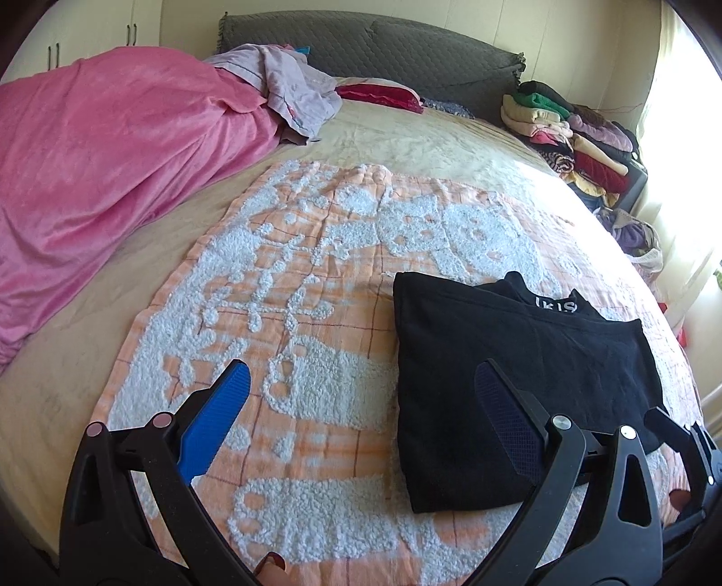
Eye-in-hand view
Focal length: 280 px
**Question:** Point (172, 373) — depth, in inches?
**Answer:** It's 7.7 in away.

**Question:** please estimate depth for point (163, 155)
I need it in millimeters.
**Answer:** Somewhere near 279 mm.

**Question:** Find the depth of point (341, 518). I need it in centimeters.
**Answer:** Around 14.0 cm.

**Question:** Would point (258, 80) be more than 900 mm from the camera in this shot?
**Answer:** no

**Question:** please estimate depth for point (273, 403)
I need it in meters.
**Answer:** Estimated at 0.197 m.

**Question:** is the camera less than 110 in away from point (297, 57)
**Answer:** yes

